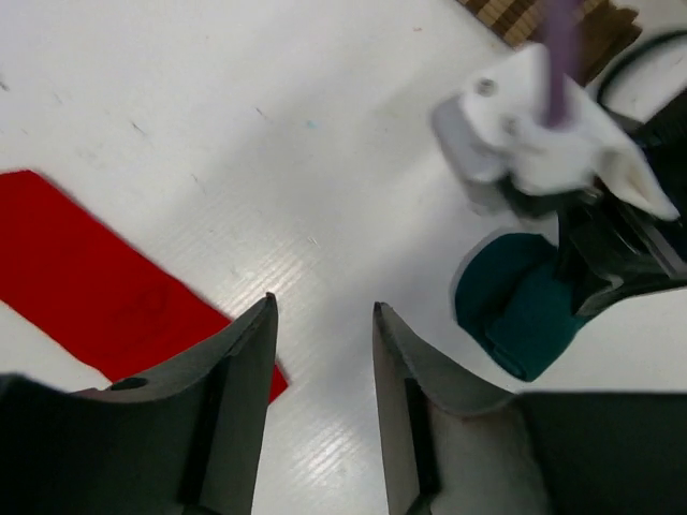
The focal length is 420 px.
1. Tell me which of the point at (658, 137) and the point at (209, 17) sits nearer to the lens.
point at (658, 137)
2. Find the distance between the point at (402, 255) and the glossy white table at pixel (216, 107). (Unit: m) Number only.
0.165
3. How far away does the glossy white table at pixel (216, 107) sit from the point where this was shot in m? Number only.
0.291
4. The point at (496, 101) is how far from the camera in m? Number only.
0.135
